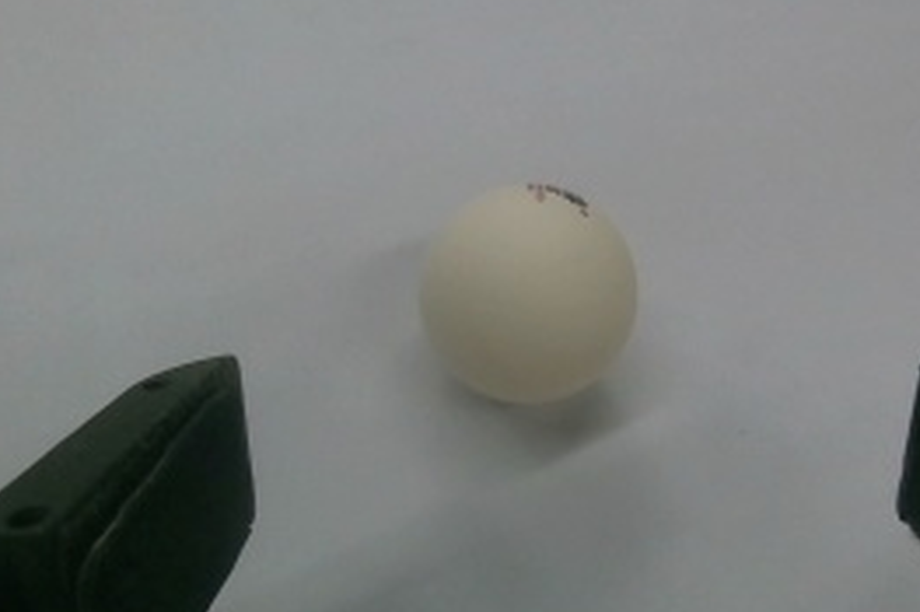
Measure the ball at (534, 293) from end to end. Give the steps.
Actual size ~ 3.7 cm
Opposite edges: (421, 293), (638, 293)
Apparent size = 638 - 421 = 217 px
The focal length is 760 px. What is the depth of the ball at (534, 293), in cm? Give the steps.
Distance from the camera = focal length * actual size / apparent size = 760 * 3.7 / 217 = 13.0 cm
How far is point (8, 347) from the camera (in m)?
0.144
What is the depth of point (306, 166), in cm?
18.1
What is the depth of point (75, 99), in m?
0.186
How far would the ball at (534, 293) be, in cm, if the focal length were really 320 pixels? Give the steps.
Distance from the camera = focal length * actual size / apparent size = 320 * 3.7 / 217 = 5.5 cm
